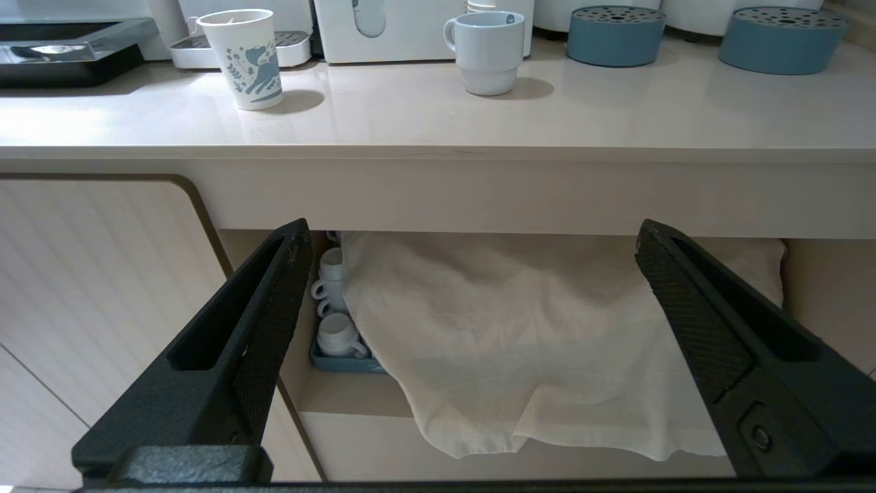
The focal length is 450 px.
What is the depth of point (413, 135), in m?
0.43
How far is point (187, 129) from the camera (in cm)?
46.4
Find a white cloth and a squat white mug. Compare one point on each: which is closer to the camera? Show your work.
White cloth: pixel (512, 322), depth ≈ 70.5 cm
Squat white mug: pixel (484, 35), depth ≈ 45.5 cm
Comparison: 45.5 < 70.5
Closer: squat white mug
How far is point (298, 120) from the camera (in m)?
0.47
